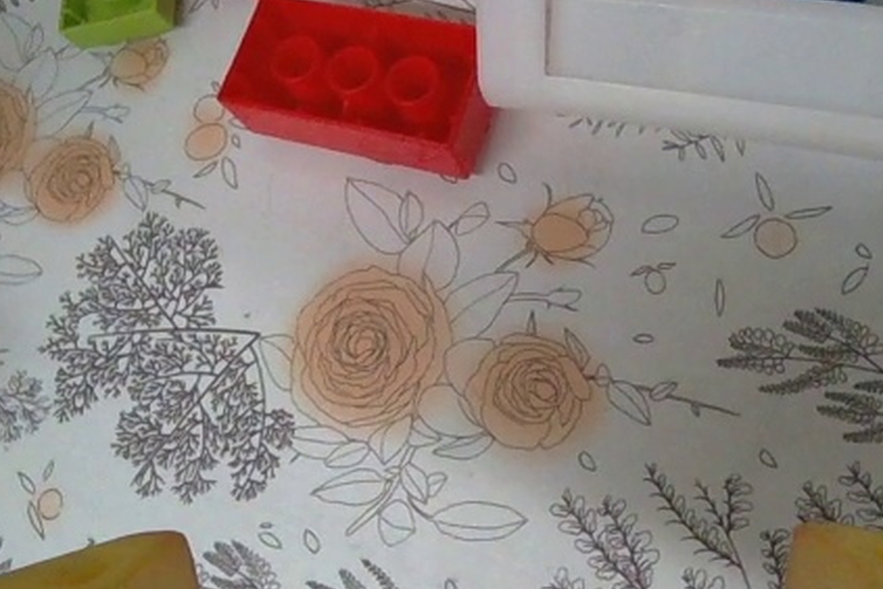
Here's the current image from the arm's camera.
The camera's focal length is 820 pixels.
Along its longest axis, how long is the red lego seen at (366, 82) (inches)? 2.6 in
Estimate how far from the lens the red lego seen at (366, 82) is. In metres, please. 0.196 m
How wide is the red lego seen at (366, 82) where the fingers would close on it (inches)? 1.4 in
